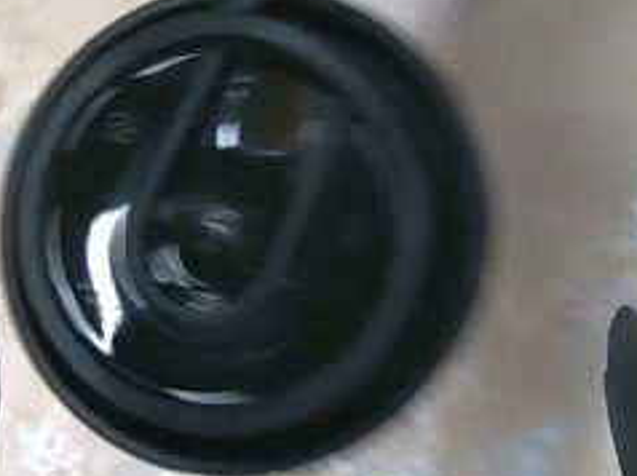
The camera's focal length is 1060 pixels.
0.2 m: is the black lid near (242, 207) wider than that? Yes or no? -> no
Tell me how far into the scene the black lid near (242, 207) sits, measured from the camera. Use m. -> 0.175
